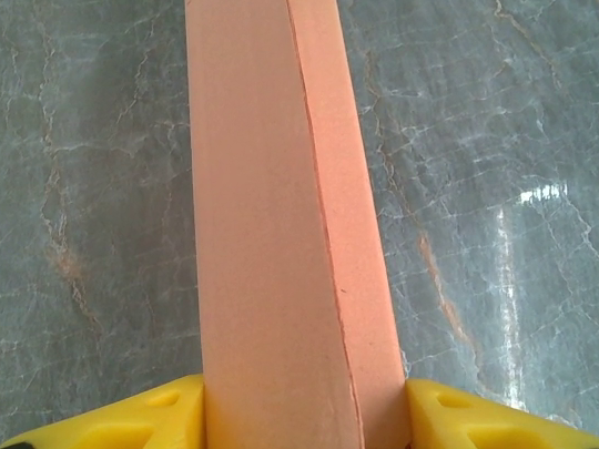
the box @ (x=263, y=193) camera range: 9.3 cm
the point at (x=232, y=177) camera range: 9.7 cm
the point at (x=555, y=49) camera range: 25.8 cm
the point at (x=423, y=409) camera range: 7.5 cm
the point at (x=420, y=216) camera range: 21.7 cm
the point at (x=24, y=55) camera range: 23.9 cm
